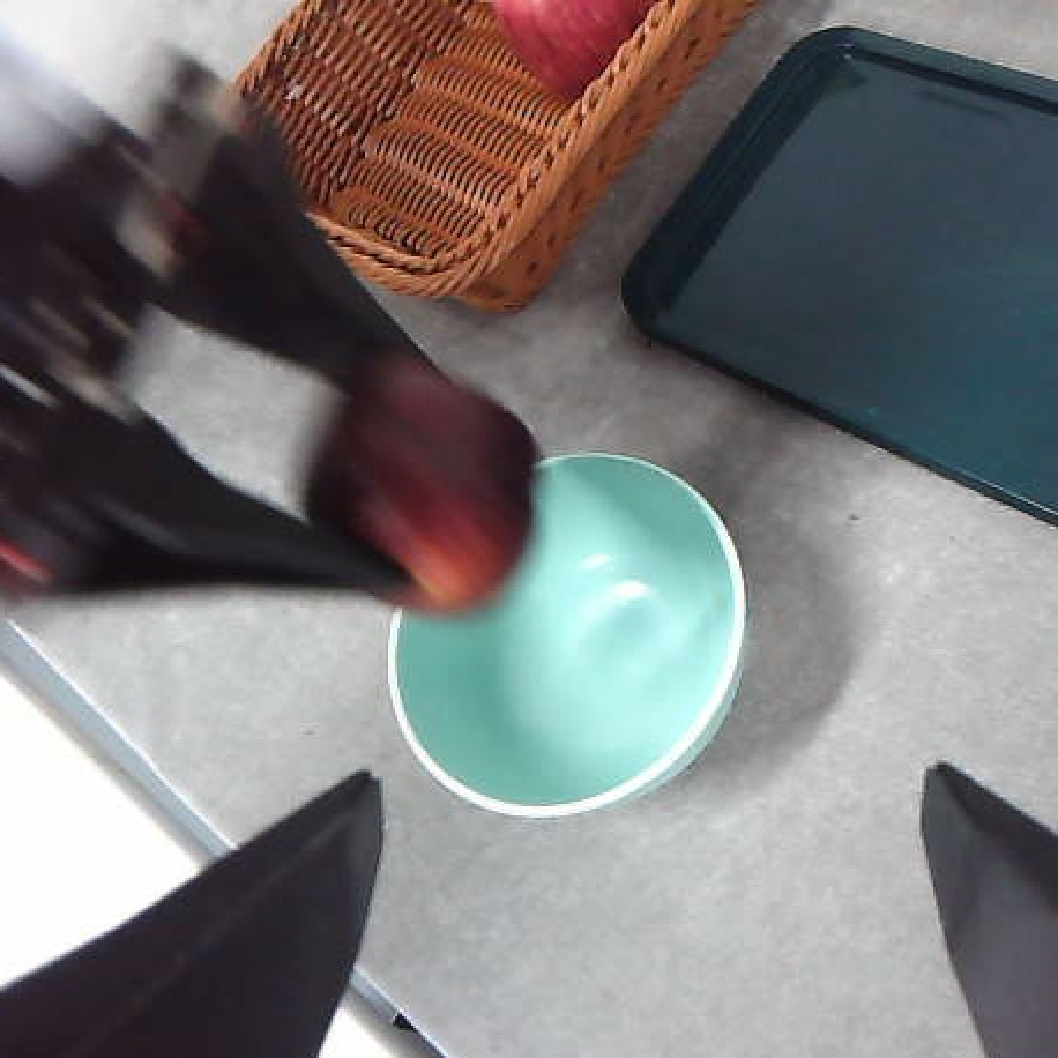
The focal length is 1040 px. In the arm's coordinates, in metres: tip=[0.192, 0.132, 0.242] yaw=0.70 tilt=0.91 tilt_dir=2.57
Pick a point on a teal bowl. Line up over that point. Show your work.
Teal bowl: at (557, 703)
Spot straight below the gripper: (907, 983)
Error right in the image ≈ -0.115 m
Error up in the image ≈ 0.095 m
Image right, in the arm's axes = (cos(yaw), sin(yaw)) = (cos(0.70), sin(0.70)) = (0.765, 0.644)
Image up, in the arm's axes = (-sin(yaw), cos(yaw)) = (-0.644, 0.765)
Move = error right × image right + error up × image up = -0.115 × (0.765, 0.644) + 0.095 × (-0.644, 0.765) = (-0.149, -0.001) m
Target = tip + move = (0.192, 0.132) + (-0.149, -0.001) = (0.043, 0.131) m
Distance to move = √((-0.149)² + (-0.001)²) = 0.149 m
Lined up before moving (within 0.02 m)? 0.149 ≥ 0.02, so no
